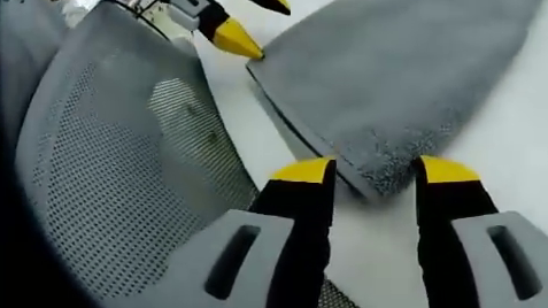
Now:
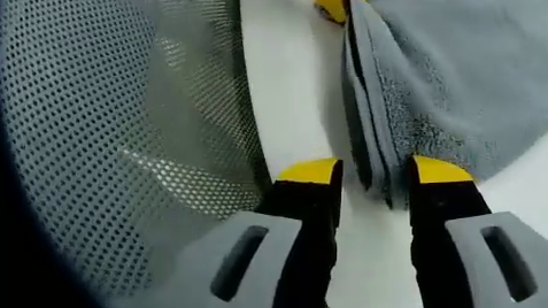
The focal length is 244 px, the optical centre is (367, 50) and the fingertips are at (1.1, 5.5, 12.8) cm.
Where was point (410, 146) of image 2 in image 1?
[359, 153]
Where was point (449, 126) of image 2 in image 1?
[386, 119]
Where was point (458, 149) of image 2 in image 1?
[411, 136]
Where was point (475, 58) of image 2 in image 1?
[400, 42]
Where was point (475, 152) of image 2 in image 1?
[430, 131]
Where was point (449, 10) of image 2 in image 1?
[364, 18]
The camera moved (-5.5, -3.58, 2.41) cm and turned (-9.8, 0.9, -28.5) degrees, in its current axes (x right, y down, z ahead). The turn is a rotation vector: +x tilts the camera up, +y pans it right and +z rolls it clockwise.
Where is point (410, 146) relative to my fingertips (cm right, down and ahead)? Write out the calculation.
In image 1: (359, 153)
Lens distortion: small
With the camera's turn undone = (359, 153) rotated by (9.8, -0.9, 28.5) degrees = (320, 92)
Disparity in x = 320 - 410 = -90 px
Pixels from centre = 320 - 367 = -47 px
Depth = (focal length · move right - pixels from centre · move ahead) / disparity = (244 · (-5.5) - (-47) · 2.41) / (-90) = (-1342 - (-113.27)) / (-90) = -1228.73 / (-90) = 13.7 cm
Right of the camera ≈ 2.6 cm
Down from the camera ≈ 5.8 cm
Offset = (right, down, depth) - fingertips = (2.6, 5.8, 13.7) - (1.1, 5.5, 12.8) = (1.5, 0.3, 0.9) cm
If I closed now, would that point be between the fingertips? maybe
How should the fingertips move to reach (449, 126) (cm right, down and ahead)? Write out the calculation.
In image 1: (386, 119)
Lens distortion: too large to triangulate
Depth by eye ≈ 13.9 cm
Right of the camera ≈ 5.1 cm
Down from the camera ≈ 4.7 cm
Offset = (right, down, depth) - fingertips = (5.1, 4.7, 13.9) - (1.1, 5.5, 12.8) = (4.0, -0.8, 1.1) cm
If I closed now, would that point be between the fingertips? maybe
